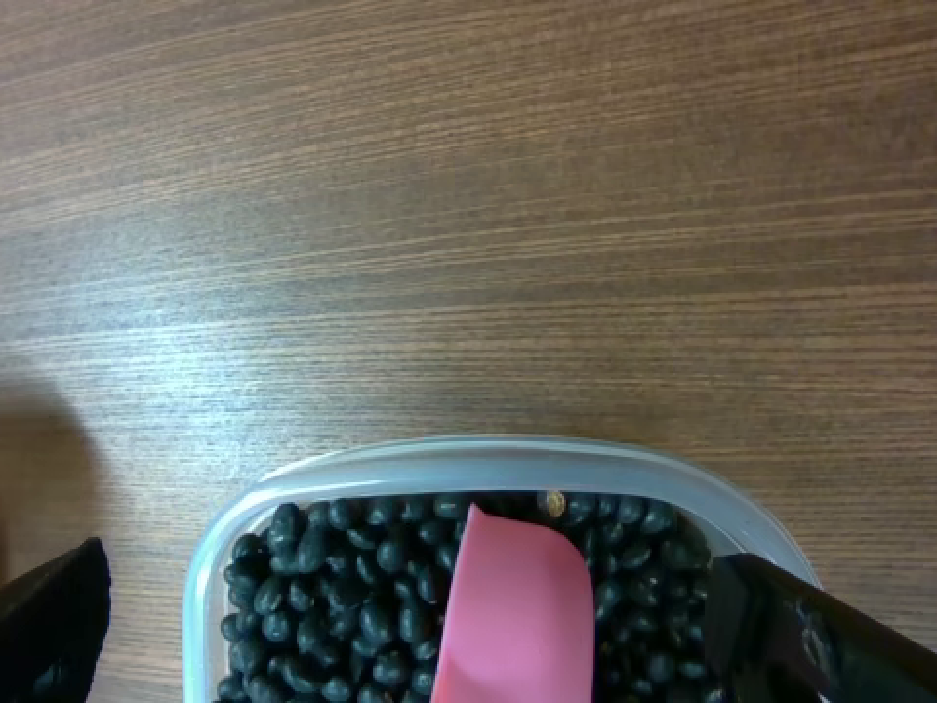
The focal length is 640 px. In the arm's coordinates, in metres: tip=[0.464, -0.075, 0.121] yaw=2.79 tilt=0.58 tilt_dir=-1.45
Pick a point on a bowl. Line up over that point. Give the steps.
Bowl: at (438, 465)
Where the gripper would land: (498, 509)
Offset right in the image ≈ -0.014 m
Offset up in the image ≈ 0.012 m
Image right, in the arm's axes = (cos(yaw), sin(yaw)) = (cos(2.79), sin(2.79)) = (-0.939, 0.344)
Image up, in the arm's axes = (-sin(yaw), cos(yaw)) = (-0.344, -0.939)
Move = offset right × image right + offset up × image up = -0.014 × (-0.939, 0.344) + 0.012 × (-0.344, -0.939) = (0.009, -0.016) m
New position = tip + move = (0.464, -0.075) + (0.009, -0.016) = (0.473, -0.091) m
Distance to move = √(0.009² + (-0.016)²) = 0.018 m
Lined up to begin with (within 0.02 m)? 0.018 < 0.02, so yes
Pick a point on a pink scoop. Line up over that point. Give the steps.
Pink scoop: at (516, 641)
Where the gripper would land: (498, 509)
Offset right in the image ≈ 0.006 m
Offset up in the image ≈ -0.026 m
Image right, in the arm's axes = (cos(yaw), sin(yaw)) = (cos(2.79), sin(2.79)) = (-0.939, 0.344)
Image up, in the arm's axes = (-sin(yaw), cos(yaw)) = (-0.344, -0.939)
Move = offset right × image right + offset up × image up = 0.006 × (-0.939, 0.344) + (-0.026) × (-0.344, -0.939) = (0.003, 0.026) m
New position = tip + move = (0.464, -0.075) + (0.003, 0.026) = (0.467, -0.049) m
Distance to move = √(0.003² + 0.026²) = 0.026 m
Lined up to begin with (within 0.02 m)? 0.026 ≥ 0.02, so no
